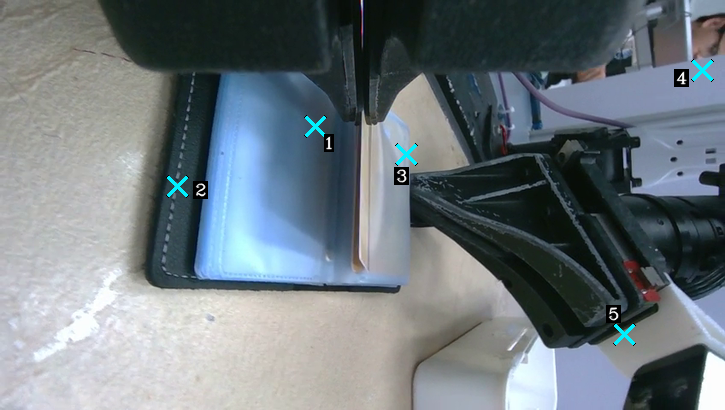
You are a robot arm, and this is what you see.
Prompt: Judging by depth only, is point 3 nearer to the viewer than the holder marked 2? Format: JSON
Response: {"result": false}

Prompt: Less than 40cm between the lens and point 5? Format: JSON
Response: {"result": true}

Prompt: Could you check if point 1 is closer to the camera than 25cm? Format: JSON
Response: {"result": true}

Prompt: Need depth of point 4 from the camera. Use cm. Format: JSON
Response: {"result_cm": 84}

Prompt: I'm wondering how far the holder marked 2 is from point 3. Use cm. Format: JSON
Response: {"result_cm": 14}

